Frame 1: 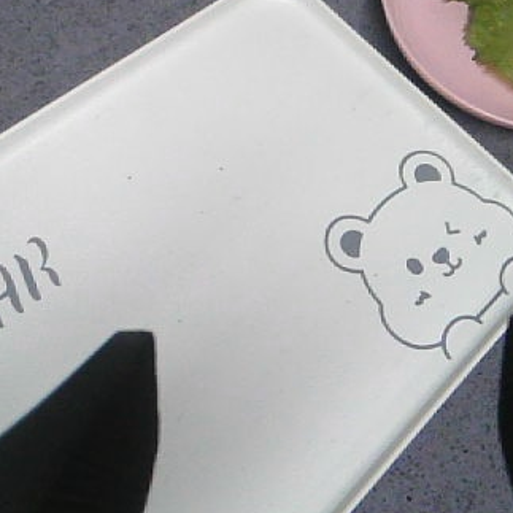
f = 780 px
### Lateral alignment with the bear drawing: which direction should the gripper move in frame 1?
right

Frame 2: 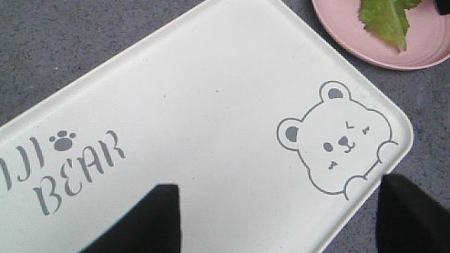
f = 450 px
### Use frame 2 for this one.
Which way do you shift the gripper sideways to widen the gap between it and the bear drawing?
left

